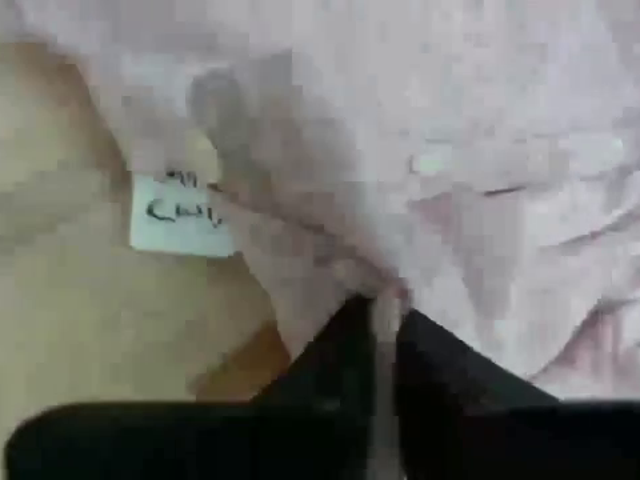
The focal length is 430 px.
For the spot at pixel (420, 354) and the spot at pixel (172, 312), whose distance to the camera is larger? Use a full sentence.
=> Depth comparison of the spot at pixel (420, 354) and the spot at pixel (172, 312): the farther is the spot at pixel (172, 312).
Could you estimate how far the spot at pixel (39, 275) is from the camera, in inches? Use a full sentence.
=> Looking through the camera, the spot at pixel (39, 275) is about 6.3 inches away.
how far away is the spot at pixel (172, 312) from the spot at pixel (19, 39)
Answer in inches. Use a full sentence.
=> A straight line from the spot at pixel (19, 39) to the spot at pixel (172, 312) would be 4.5 inches long.
Please determine how far apart the spot at pixel (4, 144) and the spot at pixel (420, 354) are. Answer in inches. Use a full sentence.
=> The actual distance between the spot at pixel (4, 144) and the spot at pixel (420, 354) is close to 6.4 inches.
From the camera, how far is the spot at pixel (4, 144), in inches? Use a full sentence.
=> Relative to the camera, the spot at pixel (4, 144) sits at a depth of 6.2 inches.
What's the spatial distance between the spot at pixel (410, 330) and the spot at pixel (39, 275), in inches? Use a full sentence.
=> The actual distance between the spot at pixel (410, 330) and the spot at pixel (39, 275) is close to 5.6 inches.
What's the camera depth reading for the spot at pixel (19, 39), in inches? Use a full sentence.
=> In camera coordinates, the spot at pixel (19, 39) has a depth of 6.2 inches.
